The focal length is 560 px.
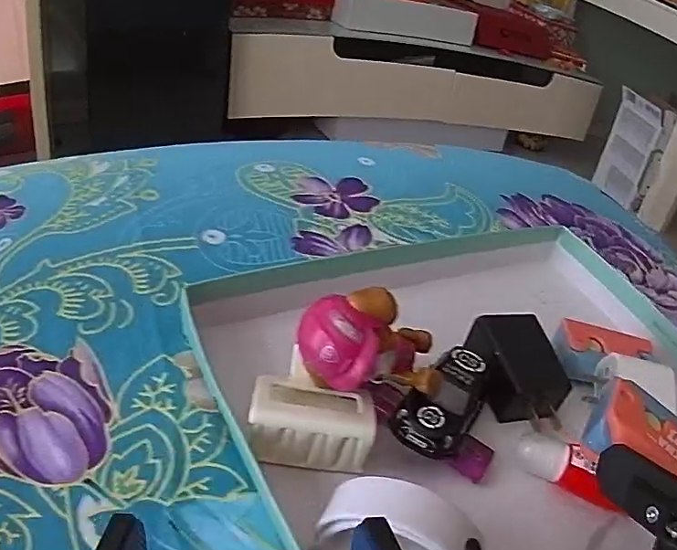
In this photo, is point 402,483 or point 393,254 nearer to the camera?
point 402,483

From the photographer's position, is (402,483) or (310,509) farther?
(310,509)

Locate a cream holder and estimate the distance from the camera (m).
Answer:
(312, 423), 0.213 m

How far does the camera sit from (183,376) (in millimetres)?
263

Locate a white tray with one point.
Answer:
(234, 396)

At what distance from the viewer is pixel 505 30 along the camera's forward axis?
64.12 inches

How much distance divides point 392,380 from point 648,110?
1.774m

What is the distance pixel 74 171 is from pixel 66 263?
11.5cm

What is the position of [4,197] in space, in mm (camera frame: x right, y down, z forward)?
(-236, -66, 353)

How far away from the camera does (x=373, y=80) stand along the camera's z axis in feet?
4.746

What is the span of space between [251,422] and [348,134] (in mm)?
1458

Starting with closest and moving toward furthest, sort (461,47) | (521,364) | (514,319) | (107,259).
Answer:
(521,364) < (514,319) < (107,259) < (461,47)

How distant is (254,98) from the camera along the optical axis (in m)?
1.353

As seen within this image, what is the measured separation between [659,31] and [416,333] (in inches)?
73.19

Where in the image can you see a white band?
(403, 533)

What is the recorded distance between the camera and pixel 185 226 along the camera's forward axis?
1.182 feet

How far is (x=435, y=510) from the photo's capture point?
17.2 cm

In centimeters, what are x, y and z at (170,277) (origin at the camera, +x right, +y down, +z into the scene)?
(-9.8, 0.0, 32.0)

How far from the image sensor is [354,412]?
22.1 cm

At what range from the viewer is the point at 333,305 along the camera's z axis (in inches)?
8.52
